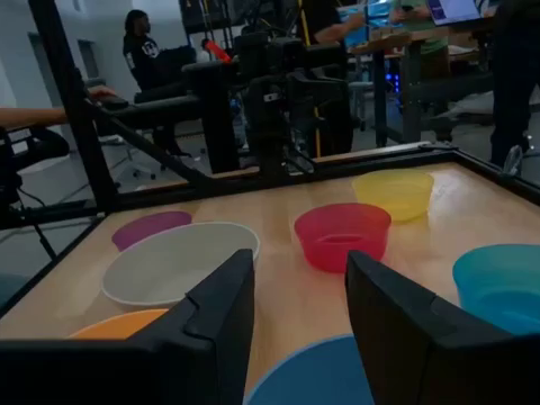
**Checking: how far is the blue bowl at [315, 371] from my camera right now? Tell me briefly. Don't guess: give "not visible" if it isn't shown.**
Depth: 23.5cm.

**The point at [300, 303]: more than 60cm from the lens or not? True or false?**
False.

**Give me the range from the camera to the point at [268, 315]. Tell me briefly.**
The camera is 38.4cm from the point at [268, 315].

